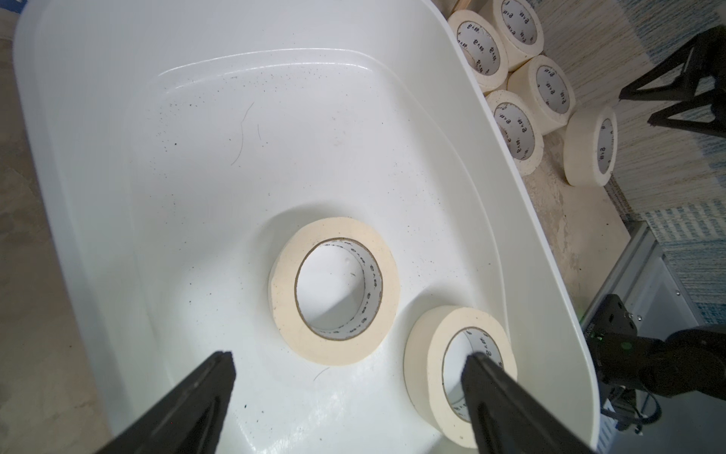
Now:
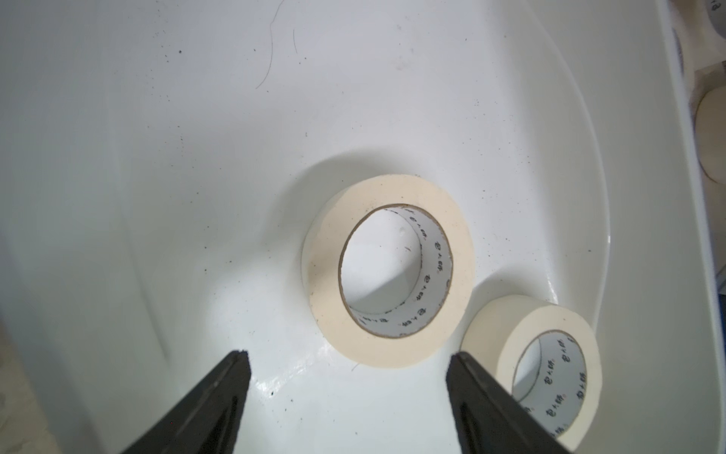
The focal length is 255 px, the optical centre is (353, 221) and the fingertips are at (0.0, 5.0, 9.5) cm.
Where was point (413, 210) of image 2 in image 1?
[349, 242]
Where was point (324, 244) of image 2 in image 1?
[283, 270]
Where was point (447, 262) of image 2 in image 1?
[378, 279]
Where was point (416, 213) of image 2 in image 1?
[353, 245]
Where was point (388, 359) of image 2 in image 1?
[338, 358]
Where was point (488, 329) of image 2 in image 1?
[421, 332]
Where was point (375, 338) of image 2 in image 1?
[326, 341]
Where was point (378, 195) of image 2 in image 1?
[321, 232]
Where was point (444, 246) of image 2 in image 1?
[375, 266]
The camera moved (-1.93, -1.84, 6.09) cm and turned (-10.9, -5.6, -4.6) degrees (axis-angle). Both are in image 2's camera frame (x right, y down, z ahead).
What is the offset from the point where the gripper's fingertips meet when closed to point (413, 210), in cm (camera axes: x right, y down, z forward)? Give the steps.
Same point in image 1: (349, 242)
Lens distortion: small
Without the rotation = (349, 242) rotated by (10.9, 5.6, 4.6) degrees = (374, 194)
Shift in x = 374 - 413 = -39 px
Pixels from centre = 374 - 353 = 21 px
Depth = (focal length * move right - pixels from centre * move ahead) / shift = (255 * (-1.93) - 21 * 6.09) / (-39) = (-492.15 - 127.89) / (-39) = -620.04 / (-39) = 15.9 cm
Right of the camera = (x - centre x) * depth / focal length = (413 - 353) * 15.9 / 255 = 3.7 cm
Down from the camera = (y - centre y) * depth / focal length = (210 - 221) * 15.9 / 255 = -0.7 cm
From the fingertips = (right, down, depth) - fingertips = (3.7, -0.7, 15.9) - (0.0, 5.0, 9.5) = (3.7, -5.7, 6.4) cm
Between the fingers? no
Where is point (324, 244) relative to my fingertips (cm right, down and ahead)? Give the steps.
Same point in image 1: (283, 270)
Lens distortion: small, but non-square pixels can throw off triangulation
Estimated depth: about 14.2 cm
Right of the camera = (x - centre x) * depth / focal length = (324 - 353) * 14.2 / 255 = -1.6 cm
Down from the camera = (y - centre y) * depth / focal length = (244 - 221) * 14.2 / 255 = 1.3 cm
From the fingertips = (right, down, depth) - fingertips = (-1.6, 1.3, 14.2) - (0.0, 5.0, 9.5) = (-1.6, -3.7, 4.7) cm
Between the fingers? no
